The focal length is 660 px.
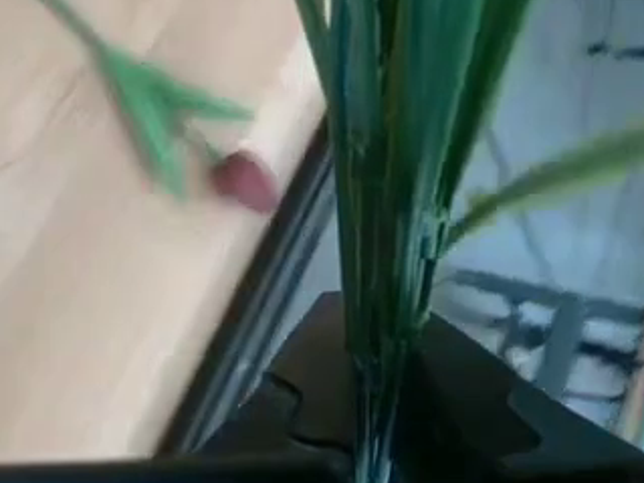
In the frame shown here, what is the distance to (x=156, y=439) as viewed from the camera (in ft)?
1.437

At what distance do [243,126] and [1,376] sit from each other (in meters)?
0.218

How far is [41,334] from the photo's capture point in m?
0.353

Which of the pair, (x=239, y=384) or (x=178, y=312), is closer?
(x=178, y=312)

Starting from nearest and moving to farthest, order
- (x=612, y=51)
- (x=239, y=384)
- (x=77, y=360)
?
(x=77, y=360), (x=239, y=384), (x=612, y=51)

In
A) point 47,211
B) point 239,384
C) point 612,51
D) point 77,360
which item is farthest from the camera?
point 612,51

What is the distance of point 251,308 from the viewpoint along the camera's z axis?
1.537 ft

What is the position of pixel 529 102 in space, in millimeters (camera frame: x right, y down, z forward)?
(1041, -702, 3277)

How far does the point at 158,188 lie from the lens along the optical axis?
0.399m

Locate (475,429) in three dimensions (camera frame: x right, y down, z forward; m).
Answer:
(0.015, 0.018, 0.065)

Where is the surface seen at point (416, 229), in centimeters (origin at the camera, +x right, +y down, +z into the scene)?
(1.2, -0.2, 8.6)

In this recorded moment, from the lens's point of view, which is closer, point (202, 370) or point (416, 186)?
point (416, 186)

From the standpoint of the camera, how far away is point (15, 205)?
0.327 metres

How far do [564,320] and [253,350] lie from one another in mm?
2539

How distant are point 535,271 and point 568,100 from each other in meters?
0.975

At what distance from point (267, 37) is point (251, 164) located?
9.6 cm

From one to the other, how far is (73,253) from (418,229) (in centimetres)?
31.3

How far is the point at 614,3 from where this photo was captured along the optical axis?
12.598ft

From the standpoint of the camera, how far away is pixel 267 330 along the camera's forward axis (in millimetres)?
489

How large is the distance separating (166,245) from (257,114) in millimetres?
116

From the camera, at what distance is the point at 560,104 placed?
11.763 ft

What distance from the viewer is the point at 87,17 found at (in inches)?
13.29
